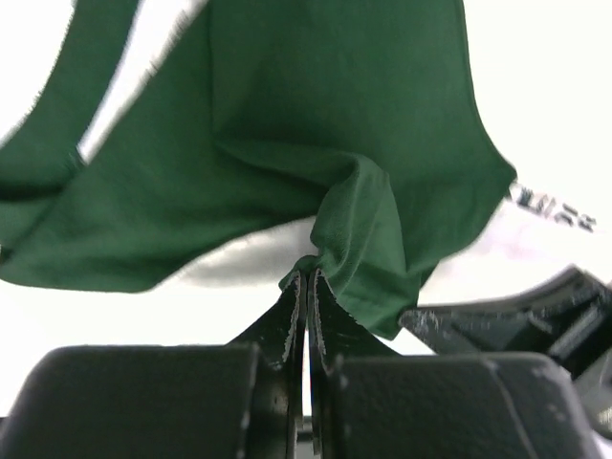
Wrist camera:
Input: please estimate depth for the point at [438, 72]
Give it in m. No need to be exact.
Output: 0.22 m
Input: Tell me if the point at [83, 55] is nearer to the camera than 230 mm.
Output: yep
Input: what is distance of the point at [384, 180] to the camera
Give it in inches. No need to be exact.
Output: 9 in
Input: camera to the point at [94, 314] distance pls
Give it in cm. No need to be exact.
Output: 22 cm
